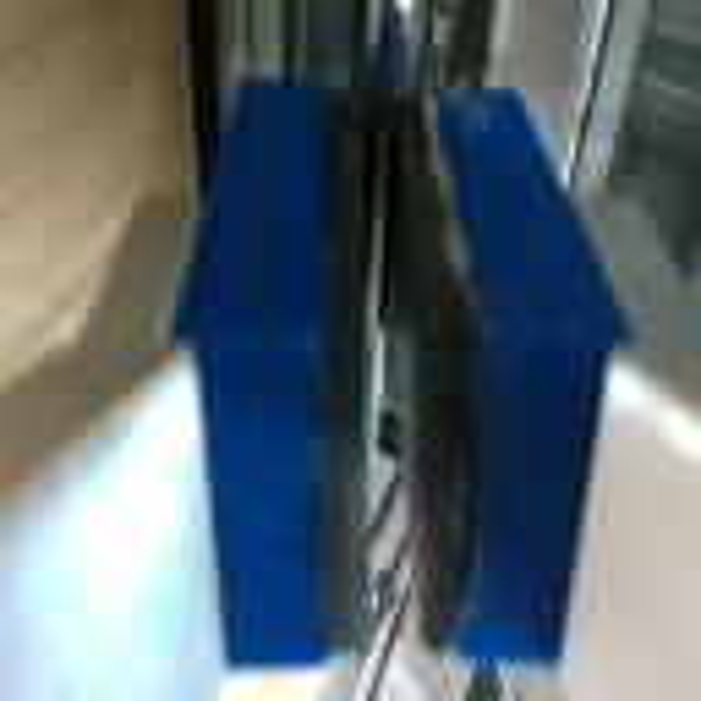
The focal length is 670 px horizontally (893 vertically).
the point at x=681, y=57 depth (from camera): 13.4 inches
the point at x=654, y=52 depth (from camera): 13.5 inches
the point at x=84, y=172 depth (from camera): 6.7 inches
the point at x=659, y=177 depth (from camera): 12.5 inches
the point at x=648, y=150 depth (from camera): 13.0 inches
